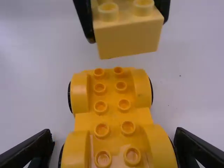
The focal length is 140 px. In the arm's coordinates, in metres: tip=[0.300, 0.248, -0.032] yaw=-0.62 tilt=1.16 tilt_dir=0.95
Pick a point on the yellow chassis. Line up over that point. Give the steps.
Yellow chassis: pixel (112, 115)
Going straight down, the gripper lands at: (113, 135)
Error right in the image ≈ 0.000 m
Error up in the image ≈ 0.010 m
Image right, in the arm's axes = (cos(yaw), sin(yaw)) = (cos(-0.62), sin(-0.62)) = (0.814, -0.581)
Image up, in the arm's axes = (-sin(yaw), cos(yaw)) = (0.581, 0.814)
Move = error right × image right + error up × image up = 0.000 × (0.814, -0.581) + 0.010 × (0.581, 0.814) = (0.006, 0.008) m
New position = tip + move = (0.300, 0.248) + (0.006, 0.008) = (0.306, 0.256) m
Distance to move = √(0.006² + 0.008²) = 0.010 m
Lined up before moving (within 0.02 m)? 0.010 < 0.02, so yes
